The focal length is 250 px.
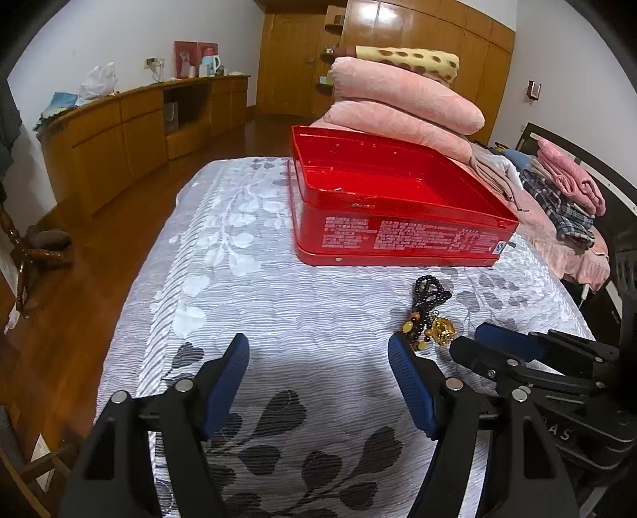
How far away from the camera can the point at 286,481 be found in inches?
3.52

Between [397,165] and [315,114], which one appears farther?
[315,114]

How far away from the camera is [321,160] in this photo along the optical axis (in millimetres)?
357

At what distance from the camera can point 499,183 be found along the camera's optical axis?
2.368 ft

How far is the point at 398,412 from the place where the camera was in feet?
0.41

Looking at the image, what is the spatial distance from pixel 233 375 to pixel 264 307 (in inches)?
3.11

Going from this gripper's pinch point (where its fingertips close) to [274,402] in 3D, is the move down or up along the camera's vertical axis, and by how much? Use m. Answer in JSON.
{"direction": "down", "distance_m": 0.039}

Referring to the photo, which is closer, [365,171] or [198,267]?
[198,267]

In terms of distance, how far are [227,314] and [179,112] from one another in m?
2.25

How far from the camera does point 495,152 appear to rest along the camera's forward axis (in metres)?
1.70

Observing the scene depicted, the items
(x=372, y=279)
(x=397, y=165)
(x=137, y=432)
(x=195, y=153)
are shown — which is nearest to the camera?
(x=137, y=432)

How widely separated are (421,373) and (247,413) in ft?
0.31

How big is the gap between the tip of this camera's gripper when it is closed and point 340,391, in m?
0.04

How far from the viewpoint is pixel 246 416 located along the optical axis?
0.368 feet

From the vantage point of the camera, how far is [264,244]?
215 millimetres

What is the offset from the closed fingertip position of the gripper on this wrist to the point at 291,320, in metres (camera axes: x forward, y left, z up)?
(0.032, 0.019, 0.001)

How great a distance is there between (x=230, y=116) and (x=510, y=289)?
264.2cm

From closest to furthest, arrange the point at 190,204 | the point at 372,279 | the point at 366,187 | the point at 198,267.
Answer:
the point at 198,267 → the point at 372,279 → the point at 190,204 → the point at 366,187

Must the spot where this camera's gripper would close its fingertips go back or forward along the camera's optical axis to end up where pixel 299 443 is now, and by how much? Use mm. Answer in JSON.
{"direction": "back", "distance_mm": 24}

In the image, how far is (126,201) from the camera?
105.6 cm

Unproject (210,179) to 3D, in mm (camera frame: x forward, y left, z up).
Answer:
(297, 150, 126)

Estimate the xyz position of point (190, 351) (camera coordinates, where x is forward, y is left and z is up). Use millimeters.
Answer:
(133, 80, -50)

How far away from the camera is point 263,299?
17.2 cm

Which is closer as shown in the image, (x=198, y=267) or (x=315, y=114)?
(x=198, y=267)

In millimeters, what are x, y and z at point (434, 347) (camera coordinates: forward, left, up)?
(161, -86, -56)

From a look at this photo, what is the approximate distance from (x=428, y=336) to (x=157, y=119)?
1820 millimetres

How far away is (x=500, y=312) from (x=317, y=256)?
7.59 inches
